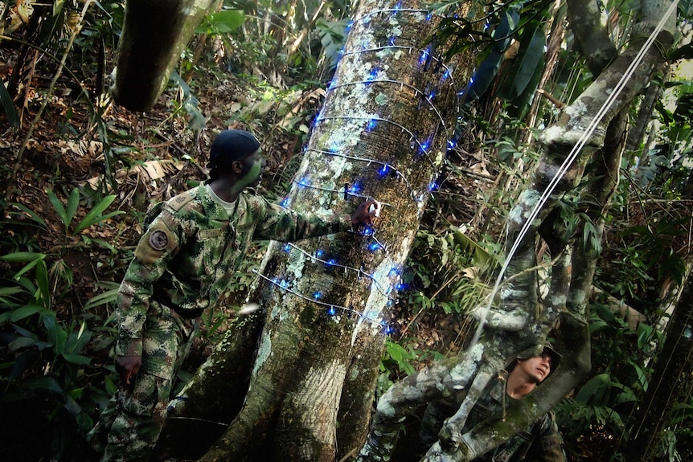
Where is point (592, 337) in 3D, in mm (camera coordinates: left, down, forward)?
(-2544, 1107, 4516)

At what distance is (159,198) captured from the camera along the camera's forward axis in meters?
4.23

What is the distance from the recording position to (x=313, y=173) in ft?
7.99

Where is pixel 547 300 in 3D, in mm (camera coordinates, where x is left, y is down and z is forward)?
(-1104, 385, 2400)

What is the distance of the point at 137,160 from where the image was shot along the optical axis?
432 cm

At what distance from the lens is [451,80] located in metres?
2.47

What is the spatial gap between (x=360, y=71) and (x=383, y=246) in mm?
986

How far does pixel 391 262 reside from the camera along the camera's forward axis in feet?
7.95

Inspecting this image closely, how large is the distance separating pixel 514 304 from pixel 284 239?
1.23m

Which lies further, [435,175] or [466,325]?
[466,325]

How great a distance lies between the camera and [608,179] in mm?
2238

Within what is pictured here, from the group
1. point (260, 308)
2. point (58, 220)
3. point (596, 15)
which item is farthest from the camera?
point (58, 220)

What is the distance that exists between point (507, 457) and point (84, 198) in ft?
13.0

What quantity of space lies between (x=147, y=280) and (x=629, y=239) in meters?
5.65

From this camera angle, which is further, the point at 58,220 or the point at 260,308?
the point at 58,220

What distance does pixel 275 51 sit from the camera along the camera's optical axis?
757 cm

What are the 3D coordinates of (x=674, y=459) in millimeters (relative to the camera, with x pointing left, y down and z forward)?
(-2485, 1732, 3307)

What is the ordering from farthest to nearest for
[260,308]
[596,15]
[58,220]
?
[58,220]
[260,308]
[596,15]

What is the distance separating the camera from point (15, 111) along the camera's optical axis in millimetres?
2410

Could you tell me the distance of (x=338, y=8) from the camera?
6680 mm

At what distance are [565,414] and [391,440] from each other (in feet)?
7.83

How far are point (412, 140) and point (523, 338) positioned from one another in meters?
1.19

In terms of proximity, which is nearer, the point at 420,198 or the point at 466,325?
the point at 420,198
